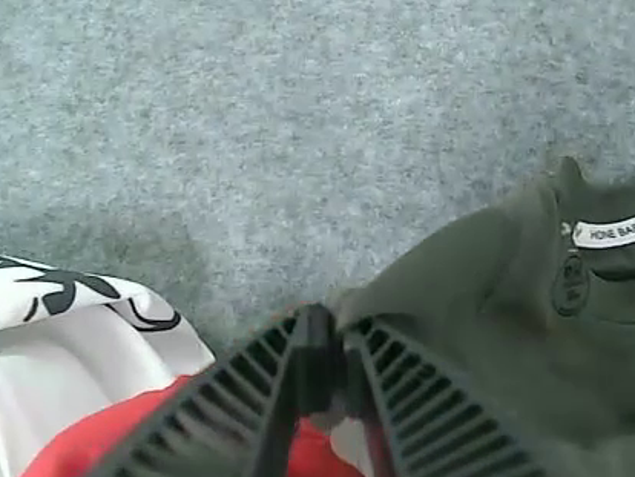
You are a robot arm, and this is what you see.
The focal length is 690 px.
> I'd like the distance from the camera to pixel (434, 146). (Unit: inches)
12.3 inches
> which one closer to camera, pixel (394, 350) or pixel (55, 407)?
Pixel (394, 350)
> Roughly how far is pixel (141, 206) from pixel (259, 221) in the actual scene? (Unit: inches)
2.2 inches
> Can you tell if pixel (301, 236) is more than 20 inches away from the camera? Reply YES or NO.
NO
> What distance separates pixel (141, 206) from the camera? (Unit: inches)
12.6 inches
> the camera and pixel (49, 75) more than 30 inches apart? Reply YES or NO.
NO
> Tell me the distance from the viewpoint to pixel (259, 221). (Unit: inches)
12.3 inches
